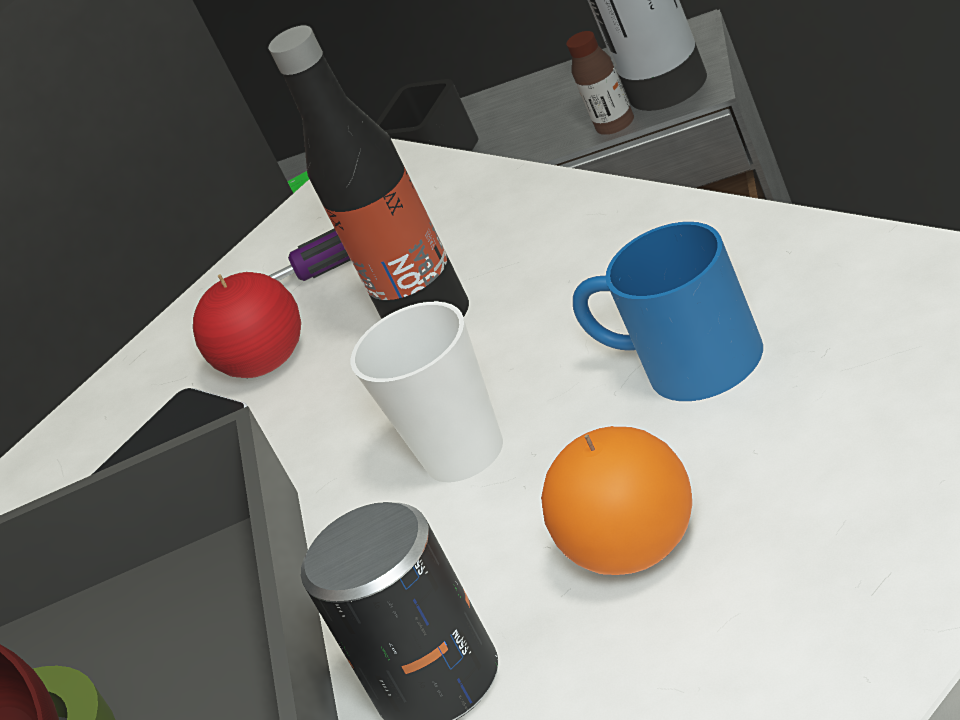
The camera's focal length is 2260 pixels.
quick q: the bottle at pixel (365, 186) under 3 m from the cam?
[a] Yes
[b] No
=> [a]
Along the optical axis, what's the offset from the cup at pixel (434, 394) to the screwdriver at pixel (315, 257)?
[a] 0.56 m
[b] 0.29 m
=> [b]
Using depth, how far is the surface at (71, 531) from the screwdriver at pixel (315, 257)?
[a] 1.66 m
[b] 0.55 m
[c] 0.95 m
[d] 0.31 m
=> [d]
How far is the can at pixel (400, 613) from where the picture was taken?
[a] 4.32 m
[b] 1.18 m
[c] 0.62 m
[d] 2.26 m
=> [b]
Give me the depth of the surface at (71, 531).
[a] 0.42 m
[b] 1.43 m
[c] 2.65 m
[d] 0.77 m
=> [b]
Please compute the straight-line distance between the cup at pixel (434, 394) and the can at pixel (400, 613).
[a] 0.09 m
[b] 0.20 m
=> [b]
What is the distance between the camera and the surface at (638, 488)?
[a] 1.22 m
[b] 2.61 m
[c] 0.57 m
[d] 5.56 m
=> [a]
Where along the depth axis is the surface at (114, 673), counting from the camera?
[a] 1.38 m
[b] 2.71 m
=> [a]
